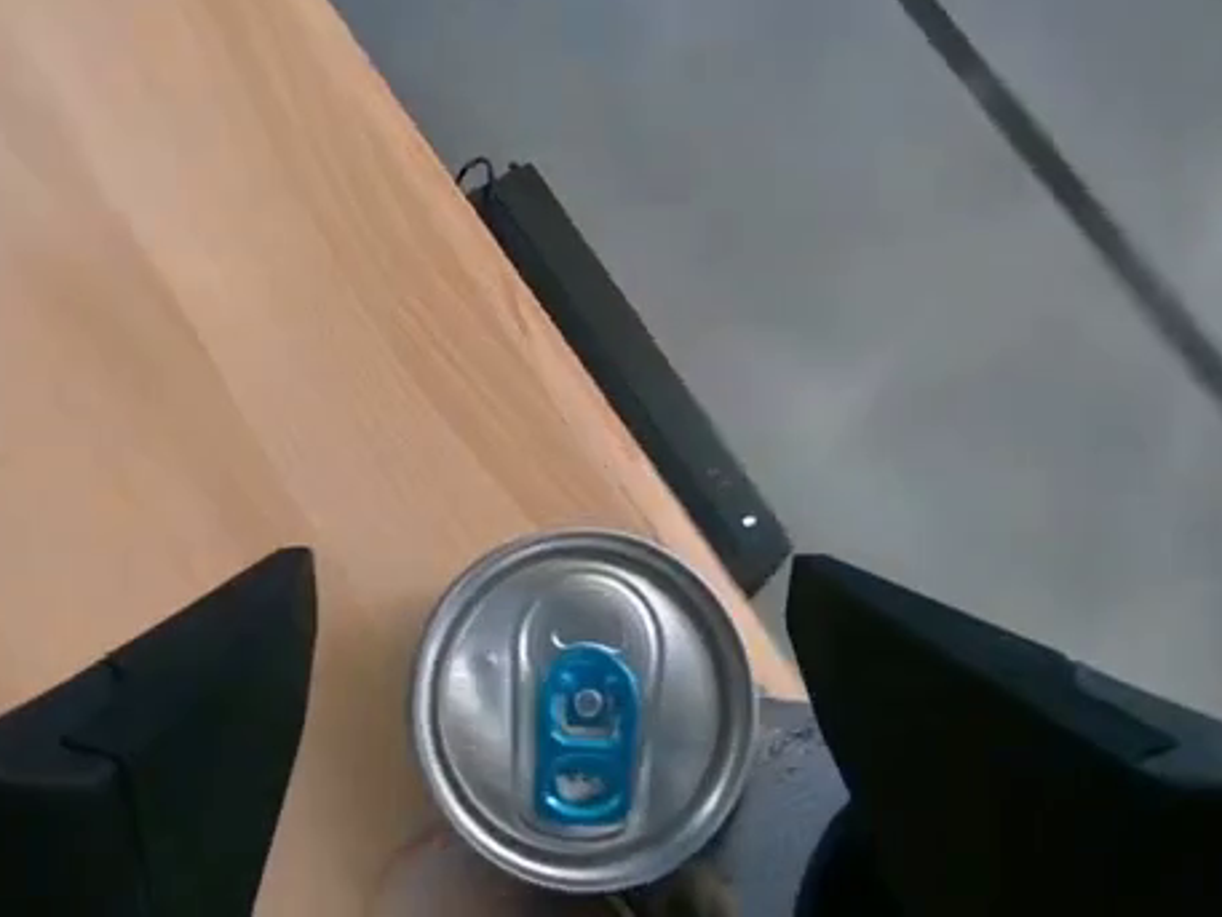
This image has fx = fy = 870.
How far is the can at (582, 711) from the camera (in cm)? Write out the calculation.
Real span ≈ 4.9 cm
Opposite edges: (410, 711), (755, 711)
Span in pixels = 755 - 410 = 345 px
Depth = focal length * real span / span in pixels = 870 * 4.9 / 345 = 12.4 cm
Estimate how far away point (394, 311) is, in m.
0.272
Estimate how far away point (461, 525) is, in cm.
26.0
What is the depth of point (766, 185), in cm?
144.0
